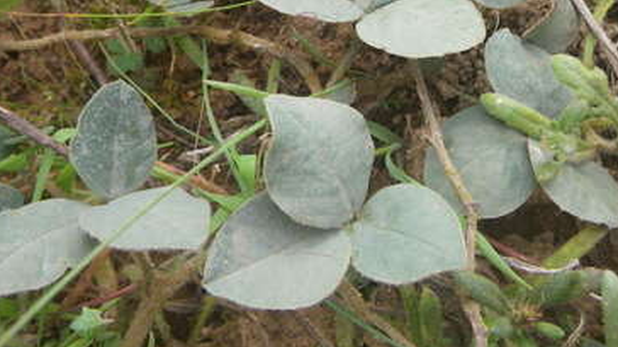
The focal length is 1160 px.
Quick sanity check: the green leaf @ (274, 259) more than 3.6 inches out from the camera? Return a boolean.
true

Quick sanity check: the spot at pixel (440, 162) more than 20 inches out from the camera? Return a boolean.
false

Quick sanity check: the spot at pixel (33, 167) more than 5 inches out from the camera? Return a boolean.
true

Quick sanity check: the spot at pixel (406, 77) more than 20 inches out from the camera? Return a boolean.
false

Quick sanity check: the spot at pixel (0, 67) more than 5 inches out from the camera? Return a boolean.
true

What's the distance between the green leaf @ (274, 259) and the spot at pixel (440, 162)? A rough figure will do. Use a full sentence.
The green leaf @ (274, 259) and the spot at pixel (440, 162) sit about 4 centimeters from each other.

